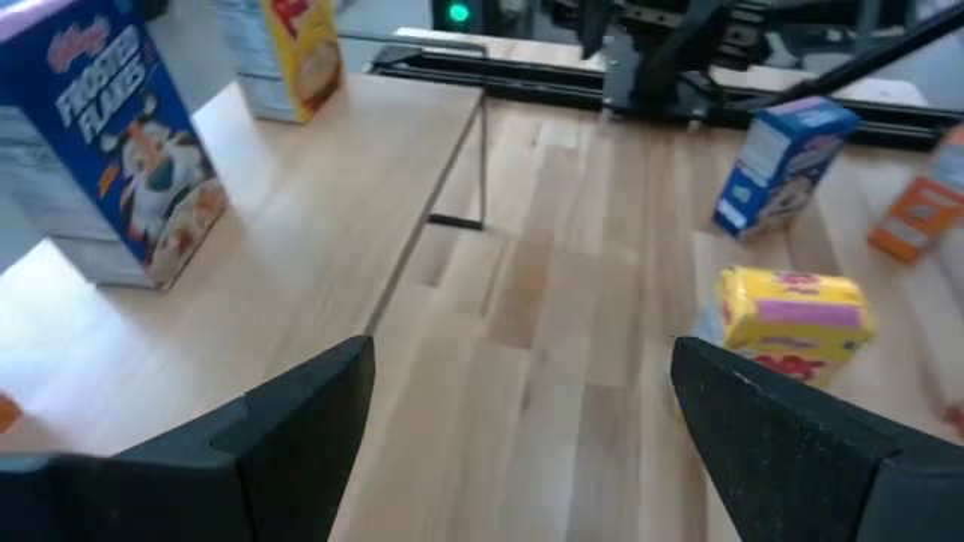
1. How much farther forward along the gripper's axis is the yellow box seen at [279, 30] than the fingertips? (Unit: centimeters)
23
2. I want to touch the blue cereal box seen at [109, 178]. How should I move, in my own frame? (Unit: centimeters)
left: 17, up: 2, forward: 11
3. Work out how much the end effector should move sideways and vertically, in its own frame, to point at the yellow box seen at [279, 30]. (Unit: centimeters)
left: 14, up: 9
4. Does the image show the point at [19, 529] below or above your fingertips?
below
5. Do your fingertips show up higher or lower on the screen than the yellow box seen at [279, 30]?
lower
